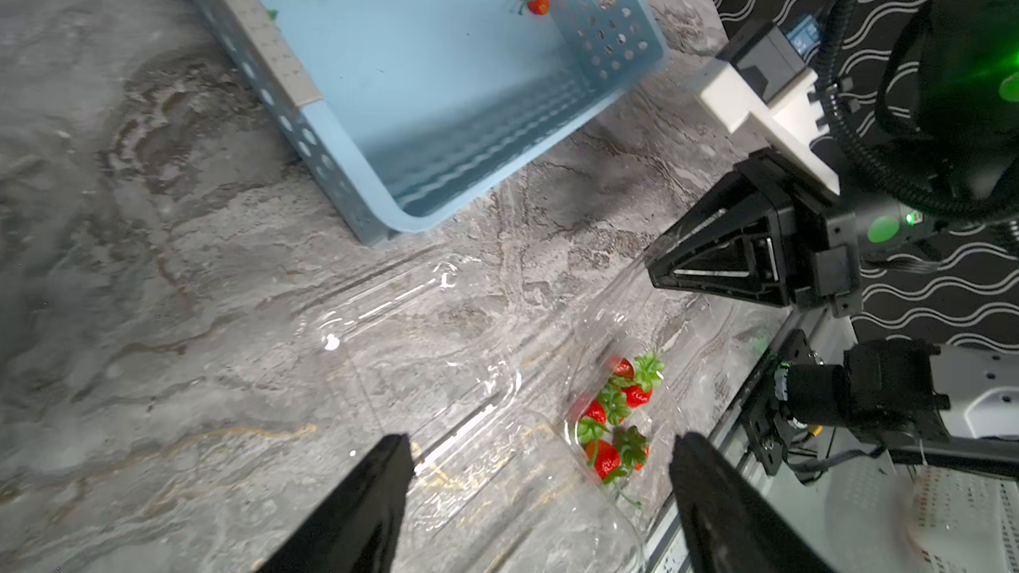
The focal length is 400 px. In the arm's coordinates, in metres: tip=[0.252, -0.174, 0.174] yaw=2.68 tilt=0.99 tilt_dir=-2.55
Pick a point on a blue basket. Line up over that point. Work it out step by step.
Blue basket: at (419, 88)
Going straight down, the gripper lands at: (367, 420)
Gap right in the picture ≈ 0.005 m
Gap up in the picture ≈ 0.206 m
Picture right, in the arm's axes = (cos(yaw), sin(yaw)) = (cos(2.68), sin(2.68)) = (-0.895, 0.445)
Picture up, in the arm's axes = (-sin(yaw), cos(yaw)) = (-0.445, -0.895)
Move = gap right · picture right + gap up · picture up = 0.005 · (-0.895, 0.445) + 0.206 · (-0.445, -0.895) = (-0.096, -0.182) m
New position = tip + move = (0.252, -0.174) + (-0.096, -0.182) = (0.156, -0.356) m
Length of the move = √((-0.096)² + (-0.182)²) = 0.206 m
Lined up already (within 0.02 m)? 0.206 ≥ 0.02, so no
